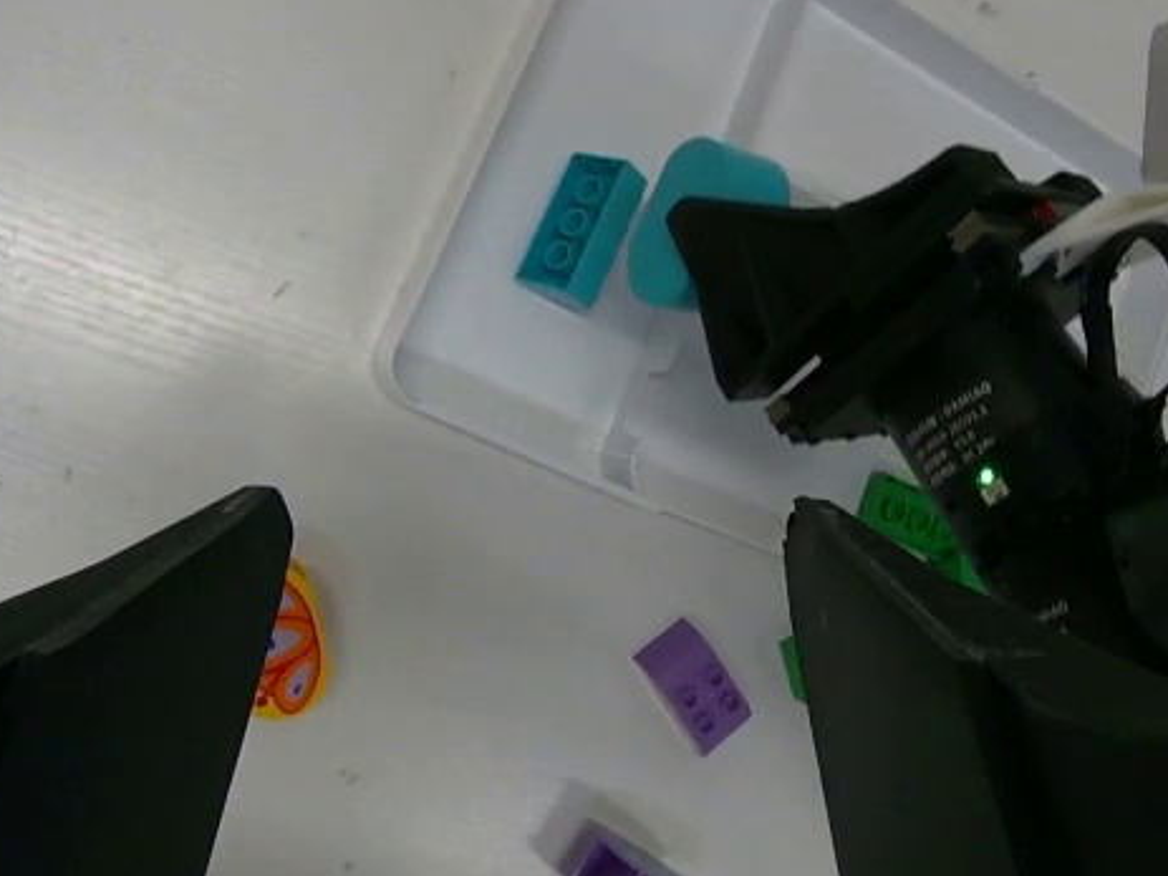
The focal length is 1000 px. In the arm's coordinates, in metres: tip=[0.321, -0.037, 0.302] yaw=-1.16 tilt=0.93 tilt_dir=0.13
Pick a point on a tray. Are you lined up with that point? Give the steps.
Tray: pixel (669, 16)
Where the gripper would land if lowered straight down: (317, 441)
Gap right in the image ≈ 0.158 m
Gap up in the image ≈ 0.197 m
Image right, in the arm's axes = (cos(yaw), sin(yaw)) = (cos(-1.16), sin(-1.16)) = (0.399, -0.917)
Image up, in the arm's axes = (-sin(yaw), cos(yaw)) = (0.917, 0.399)
Move = gap right × image right + gap up × image up = 0.158 × (0.399, -0.917) + 0.197 × (0.917, 0.399) = (0.244, -0.066) m
Goal = tip + move = (0.321, -0.037) + (0.244, -0.066) = (0.565, -0.103) m
Length of the move = √(0.244² + (-0.066)²) = 0.253 m
Lined up (within 0.02 m)? 0.253 ≥ 0.02, so no
